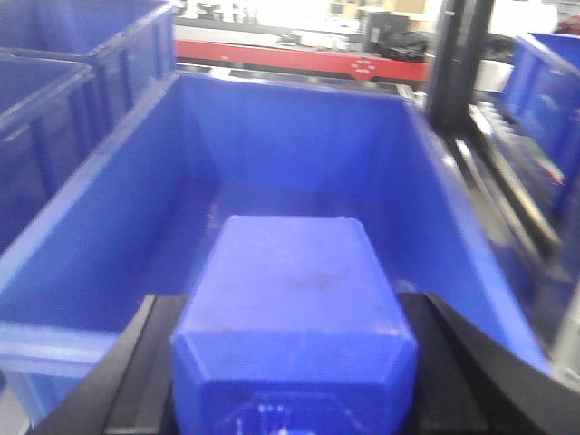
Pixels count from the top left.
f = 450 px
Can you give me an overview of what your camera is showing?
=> A glossy blue object is right in front of me, with dark gripper parts on either side of it. Behind it is a large, empty blue bin with an open top. More blue containers and some blurry shelving or equipment, including a red strip, are in the background.
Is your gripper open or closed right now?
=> Closed around a blue object
The point at (12,217) or the open bin at (99,245): which one is farther away from the camera?
=> the point at (12,217)
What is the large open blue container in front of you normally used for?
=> It's normally used for storing, sorting or carrying items.
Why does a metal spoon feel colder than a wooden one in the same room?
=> Metal conducts heat away from your hand faster than wood does.
How much distance lies between the open bin at (99,245) and the point at (91,284), point to point? Report lengths in centimetres.
=> about 5.1 centimeters
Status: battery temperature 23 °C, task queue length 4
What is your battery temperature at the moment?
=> 23 °C
